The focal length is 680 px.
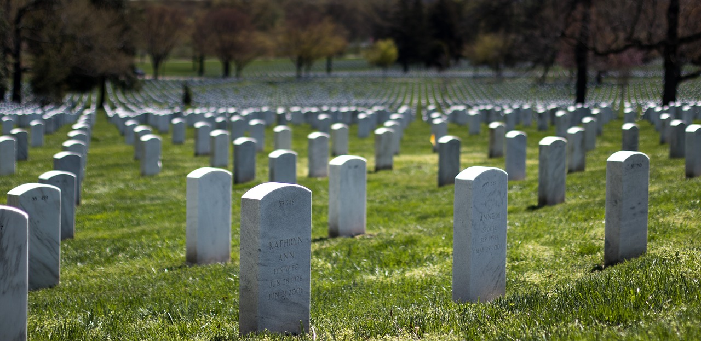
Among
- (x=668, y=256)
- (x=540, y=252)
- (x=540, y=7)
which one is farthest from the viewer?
(x=540, y=7)

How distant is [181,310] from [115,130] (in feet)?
80.9

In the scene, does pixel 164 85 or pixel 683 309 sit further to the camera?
pixel 164 85

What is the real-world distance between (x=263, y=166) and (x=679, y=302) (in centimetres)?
1310

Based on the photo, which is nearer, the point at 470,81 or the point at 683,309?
the point at 683,309

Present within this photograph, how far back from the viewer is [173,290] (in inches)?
270

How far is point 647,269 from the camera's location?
5918 millimetres

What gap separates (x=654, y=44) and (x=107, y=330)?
82.9ft

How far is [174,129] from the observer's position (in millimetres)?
23031

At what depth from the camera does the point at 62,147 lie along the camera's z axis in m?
13.9

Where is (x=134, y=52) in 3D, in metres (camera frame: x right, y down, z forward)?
(-16.40, -8.98, 51.53)

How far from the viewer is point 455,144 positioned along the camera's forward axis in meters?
13.5

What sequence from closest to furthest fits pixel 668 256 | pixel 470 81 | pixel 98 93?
pixel 668 256, pixel 98 93, pixel 470 81

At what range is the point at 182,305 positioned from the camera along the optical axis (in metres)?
6.22

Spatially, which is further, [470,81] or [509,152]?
[470,81]

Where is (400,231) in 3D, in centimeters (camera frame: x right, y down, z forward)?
(71, 87, 975)

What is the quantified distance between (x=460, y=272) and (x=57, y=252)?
4.42m

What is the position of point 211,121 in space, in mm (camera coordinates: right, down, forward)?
(-5198, -1838, 25312)

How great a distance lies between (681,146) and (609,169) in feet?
30.6

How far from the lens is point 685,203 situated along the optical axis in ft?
30.0

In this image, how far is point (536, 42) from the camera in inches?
1380

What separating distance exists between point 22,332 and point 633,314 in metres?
4.15

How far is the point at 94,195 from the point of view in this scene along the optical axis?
13.3 metres
